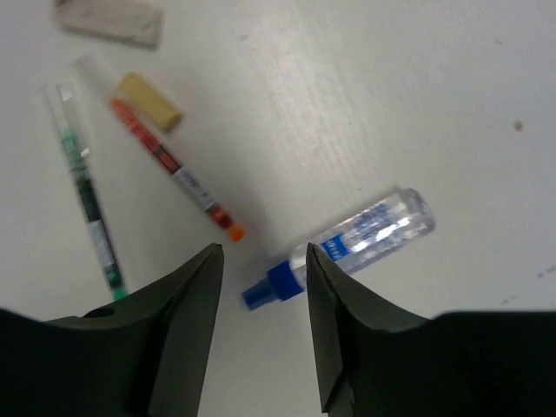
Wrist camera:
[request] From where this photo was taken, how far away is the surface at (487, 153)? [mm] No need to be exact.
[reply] 226 mm
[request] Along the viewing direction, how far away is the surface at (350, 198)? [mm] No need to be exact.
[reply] 227 mm
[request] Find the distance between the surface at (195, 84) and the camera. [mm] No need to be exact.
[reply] 204 mm
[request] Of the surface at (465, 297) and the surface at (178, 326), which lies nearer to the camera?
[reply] The surface at (178, 326)
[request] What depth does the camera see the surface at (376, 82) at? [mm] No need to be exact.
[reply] 211 mm
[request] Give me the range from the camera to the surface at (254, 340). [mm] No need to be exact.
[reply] 246 mm
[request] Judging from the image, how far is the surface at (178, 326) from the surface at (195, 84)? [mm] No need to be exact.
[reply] 159 mm
